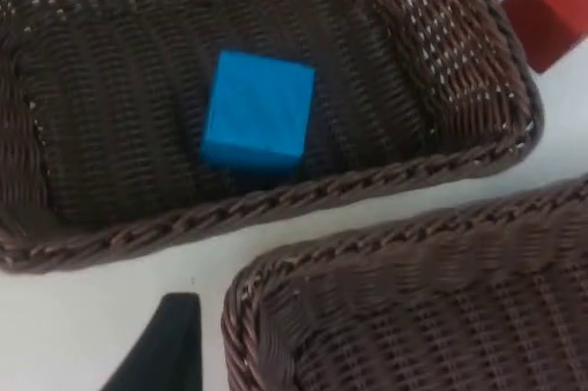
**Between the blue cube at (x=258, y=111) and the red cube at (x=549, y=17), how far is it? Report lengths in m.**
My estimate is 0.19 m.

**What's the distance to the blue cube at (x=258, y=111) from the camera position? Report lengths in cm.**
Looks like 35 cm.

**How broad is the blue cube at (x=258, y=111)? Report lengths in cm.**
I'd say 5 cm.

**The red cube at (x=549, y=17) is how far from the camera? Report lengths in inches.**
Around 16 in.

